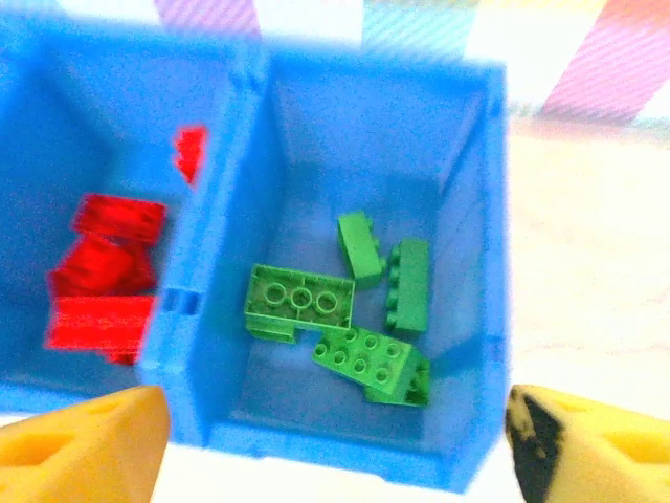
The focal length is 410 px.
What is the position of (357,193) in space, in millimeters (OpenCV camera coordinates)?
(22, -48, 335)

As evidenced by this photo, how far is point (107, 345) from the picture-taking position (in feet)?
0.799

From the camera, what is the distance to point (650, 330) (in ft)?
0.967

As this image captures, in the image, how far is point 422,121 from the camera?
284mm

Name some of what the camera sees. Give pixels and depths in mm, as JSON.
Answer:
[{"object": "red bricks", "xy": [101, 284], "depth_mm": 268}, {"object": "green bricks", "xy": [302, 302], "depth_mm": 254}]

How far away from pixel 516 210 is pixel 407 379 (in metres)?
0.175

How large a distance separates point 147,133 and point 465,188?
25.9 centimetres

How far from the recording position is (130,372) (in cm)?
28.4

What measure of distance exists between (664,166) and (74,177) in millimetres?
480

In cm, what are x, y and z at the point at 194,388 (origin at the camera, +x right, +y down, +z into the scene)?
(-6.5, 6.4, 19.5)

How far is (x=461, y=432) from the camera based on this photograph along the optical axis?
0.198m

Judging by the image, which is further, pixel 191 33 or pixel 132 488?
pixel 191 33

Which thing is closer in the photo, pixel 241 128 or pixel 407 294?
pixel 241 128

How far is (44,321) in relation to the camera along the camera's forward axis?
295 millimetres

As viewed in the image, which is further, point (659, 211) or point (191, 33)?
point (659, 211)

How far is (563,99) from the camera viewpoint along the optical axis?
14.79 inches

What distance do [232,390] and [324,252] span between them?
0.119 meters

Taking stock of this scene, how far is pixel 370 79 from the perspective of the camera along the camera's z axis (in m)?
0.258
